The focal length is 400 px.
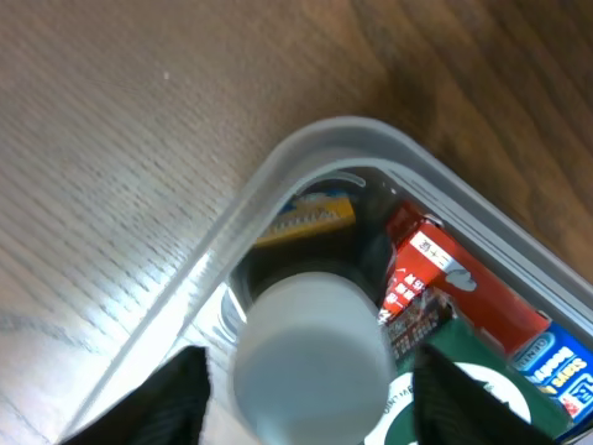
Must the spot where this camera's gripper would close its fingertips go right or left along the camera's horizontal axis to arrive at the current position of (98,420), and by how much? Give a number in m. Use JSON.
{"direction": "left", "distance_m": 0.030}

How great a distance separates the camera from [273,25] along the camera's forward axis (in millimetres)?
160

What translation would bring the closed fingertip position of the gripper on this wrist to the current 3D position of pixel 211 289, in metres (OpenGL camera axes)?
(-0.040, 0.002, -0.097)

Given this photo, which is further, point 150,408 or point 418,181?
point 418,181

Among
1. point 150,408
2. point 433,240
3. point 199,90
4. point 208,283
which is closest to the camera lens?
point 150,408

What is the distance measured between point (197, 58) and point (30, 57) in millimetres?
68

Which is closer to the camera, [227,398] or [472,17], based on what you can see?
[472,17]

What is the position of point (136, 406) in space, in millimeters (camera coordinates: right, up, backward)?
(-26, -30, -65)

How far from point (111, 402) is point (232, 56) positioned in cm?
18.4

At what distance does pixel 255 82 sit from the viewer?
0.166m

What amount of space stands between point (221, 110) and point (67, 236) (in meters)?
0.093

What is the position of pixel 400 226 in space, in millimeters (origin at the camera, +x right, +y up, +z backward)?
(39, -2, -151)

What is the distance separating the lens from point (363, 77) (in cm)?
16.5

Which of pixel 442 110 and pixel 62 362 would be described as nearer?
pixel 442 110

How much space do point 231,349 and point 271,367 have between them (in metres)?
0.123

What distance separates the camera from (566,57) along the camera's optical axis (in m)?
0.162

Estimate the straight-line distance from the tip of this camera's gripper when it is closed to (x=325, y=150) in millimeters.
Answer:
102

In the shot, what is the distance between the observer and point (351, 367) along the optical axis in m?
0.084

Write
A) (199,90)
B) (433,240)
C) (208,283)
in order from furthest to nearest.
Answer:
(208,283)
(199,90)
(433,240)

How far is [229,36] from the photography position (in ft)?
0.529

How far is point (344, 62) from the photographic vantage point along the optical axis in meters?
0.164

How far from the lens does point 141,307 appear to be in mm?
195

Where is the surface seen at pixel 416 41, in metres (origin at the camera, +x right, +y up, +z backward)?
(0.049, 0.073, -0.161)

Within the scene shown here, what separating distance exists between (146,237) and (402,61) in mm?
136

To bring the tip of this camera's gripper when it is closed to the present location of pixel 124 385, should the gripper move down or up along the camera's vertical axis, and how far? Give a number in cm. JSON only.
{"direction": "down", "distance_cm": 5.1}

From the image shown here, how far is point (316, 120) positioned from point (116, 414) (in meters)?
0.136

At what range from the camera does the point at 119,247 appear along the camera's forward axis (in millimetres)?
187
